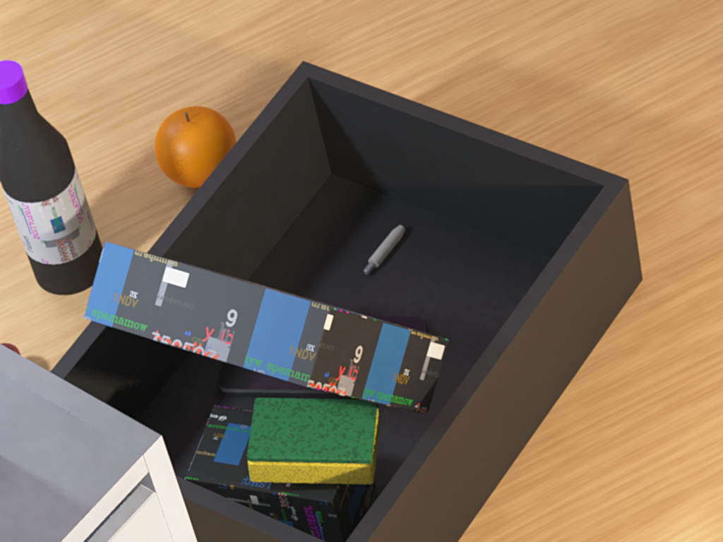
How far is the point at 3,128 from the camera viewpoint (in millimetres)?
2536

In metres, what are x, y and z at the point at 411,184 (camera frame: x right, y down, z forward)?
(0.040, -0.070, 2.642)

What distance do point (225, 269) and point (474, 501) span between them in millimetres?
302

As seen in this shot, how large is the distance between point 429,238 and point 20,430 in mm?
773

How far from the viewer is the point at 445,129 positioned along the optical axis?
255.5 centimetres

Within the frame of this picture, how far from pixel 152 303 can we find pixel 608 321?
39.8cm

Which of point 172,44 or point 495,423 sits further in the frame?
point 172,44

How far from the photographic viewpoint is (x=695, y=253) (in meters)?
2.588

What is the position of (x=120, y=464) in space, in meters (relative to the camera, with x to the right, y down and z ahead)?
(-0.139, 0.111, 1.889)

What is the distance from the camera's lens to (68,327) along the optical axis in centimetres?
264.0

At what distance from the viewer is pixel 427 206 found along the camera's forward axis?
8.702ft

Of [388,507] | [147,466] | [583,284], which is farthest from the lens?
[583,284]

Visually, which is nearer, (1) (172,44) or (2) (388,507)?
(2) (388,507)

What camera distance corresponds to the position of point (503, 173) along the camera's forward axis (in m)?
2.555

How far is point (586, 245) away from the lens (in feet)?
8.081

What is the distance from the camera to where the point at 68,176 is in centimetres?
257.7

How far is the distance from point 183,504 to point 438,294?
68.3cm
